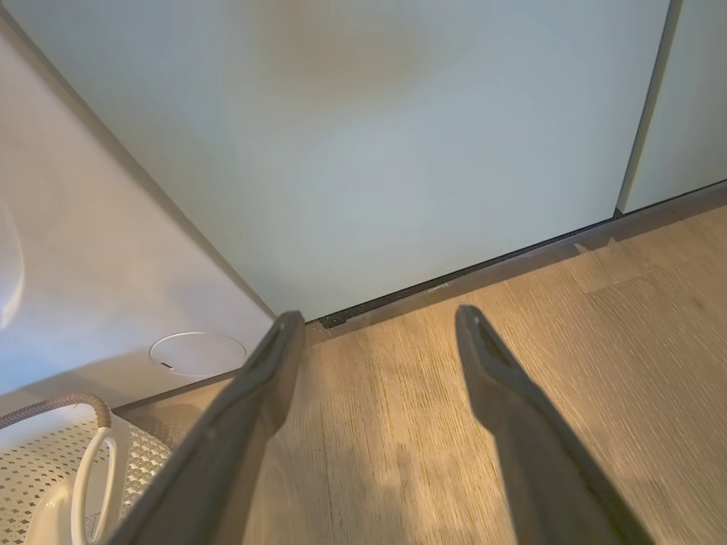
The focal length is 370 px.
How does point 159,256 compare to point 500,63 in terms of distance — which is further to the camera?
point 159,256

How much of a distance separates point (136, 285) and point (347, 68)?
28.0 cm

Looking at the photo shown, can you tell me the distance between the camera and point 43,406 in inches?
16.33

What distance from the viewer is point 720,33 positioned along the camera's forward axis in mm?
262

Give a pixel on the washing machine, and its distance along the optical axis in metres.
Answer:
(49, 250), 0.312 metres

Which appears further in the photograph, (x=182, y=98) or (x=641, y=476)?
(x=641, y=476)

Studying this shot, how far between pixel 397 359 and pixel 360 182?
259 millimetres

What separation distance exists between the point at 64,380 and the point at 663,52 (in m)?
0.708

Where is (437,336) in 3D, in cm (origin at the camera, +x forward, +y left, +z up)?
(48.4, -9.8, -8.6)

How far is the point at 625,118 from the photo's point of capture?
311 mm

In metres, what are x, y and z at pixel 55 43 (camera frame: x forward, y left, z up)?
(0.206, 0.176, 0.131)

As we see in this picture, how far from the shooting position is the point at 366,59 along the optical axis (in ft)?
0.795

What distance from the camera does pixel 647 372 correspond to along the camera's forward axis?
1.255ft

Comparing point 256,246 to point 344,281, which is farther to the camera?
point 344,281

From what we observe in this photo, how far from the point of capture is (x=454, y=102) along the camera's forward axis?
0.275m

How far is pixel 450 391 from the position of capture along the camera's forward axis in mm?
436

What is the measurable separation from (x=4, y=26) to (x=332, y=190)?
221 mm

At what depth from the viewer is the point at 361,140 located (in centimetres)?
28.6
